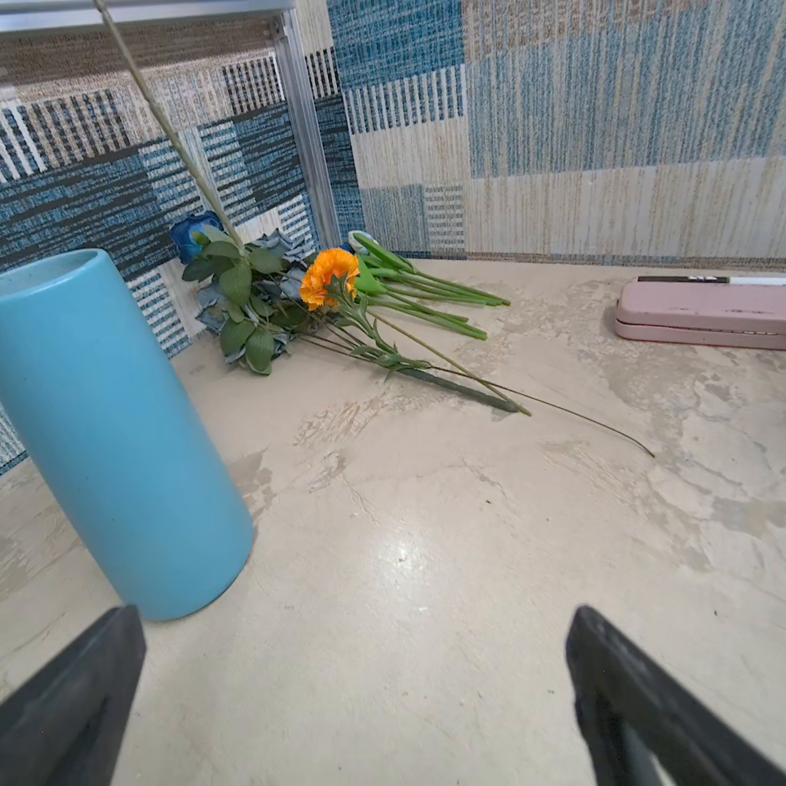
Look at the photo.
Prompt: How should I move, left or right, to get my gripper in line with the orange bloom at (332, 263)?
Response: left

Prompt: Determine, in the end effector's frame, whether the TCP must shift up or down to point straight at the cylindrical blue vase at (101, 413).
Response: down

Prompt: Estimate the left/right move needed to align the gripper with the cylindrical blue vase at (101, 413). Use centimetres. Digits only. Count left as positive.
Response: 12.7

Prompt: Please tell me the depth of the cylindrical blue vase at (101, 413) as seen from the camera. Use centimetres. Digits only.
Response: 23.1

